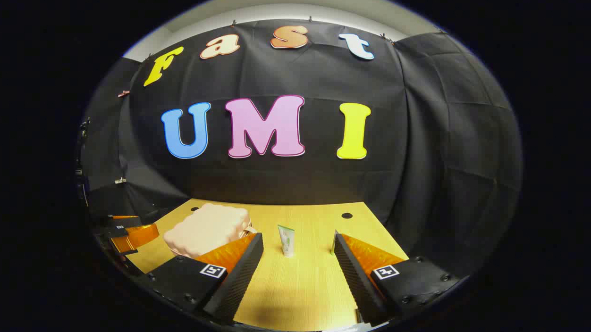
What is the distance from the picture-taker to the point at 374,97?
0.64 meters

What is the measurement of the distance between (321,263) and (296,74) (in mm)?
865

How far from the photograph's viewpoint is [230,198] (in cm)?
82.2

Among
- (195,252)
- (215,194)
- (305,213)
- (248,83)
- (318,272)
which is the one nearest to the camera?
(195,252)

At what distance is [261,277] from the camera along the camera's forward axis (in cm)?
33.4

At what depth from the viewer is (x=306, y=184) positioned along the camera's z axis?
2.497ft

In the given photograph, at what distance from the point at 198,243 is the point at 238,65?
0.81 meters

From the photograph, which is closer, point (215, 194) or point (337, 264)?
point (337, 264)

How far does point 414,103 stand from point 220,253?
3.481ft

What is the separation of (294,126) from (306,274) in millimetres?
644

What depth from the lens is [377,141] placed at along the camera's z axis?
0.70m

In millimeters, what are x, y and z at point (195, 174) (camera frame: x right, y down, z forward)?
(-553, 48, 708)

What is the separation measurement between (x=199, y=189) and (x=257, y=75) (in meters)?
0.79

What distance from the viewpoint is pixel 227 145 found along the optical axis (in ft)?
2.14

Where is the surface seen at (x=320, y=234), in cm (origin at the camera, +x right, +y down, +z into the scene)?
(10.4, 32.1, 56.1)

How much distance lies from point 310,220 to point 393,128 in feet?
2.32

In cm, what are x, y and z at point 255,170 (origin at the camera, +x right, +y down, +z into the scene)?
(-19.3, 2.1, 71.5)

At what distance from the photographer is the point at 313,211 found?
0.75 m

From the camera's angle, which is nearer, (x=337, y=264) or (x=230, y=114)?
(x=337, y=264)

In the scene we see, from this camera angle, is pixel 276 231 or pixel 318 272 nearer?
pixel 318 272

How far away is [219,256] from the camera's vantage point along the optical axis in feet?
0.28

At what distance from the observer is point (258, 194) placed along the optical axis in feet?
2.60

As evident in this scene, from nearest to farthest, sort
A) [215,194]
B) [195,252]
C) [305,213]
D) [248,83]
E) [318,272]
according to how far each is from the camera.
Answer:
[195,252] → [318,272] → [248,83] → [305,213] → [215,194]
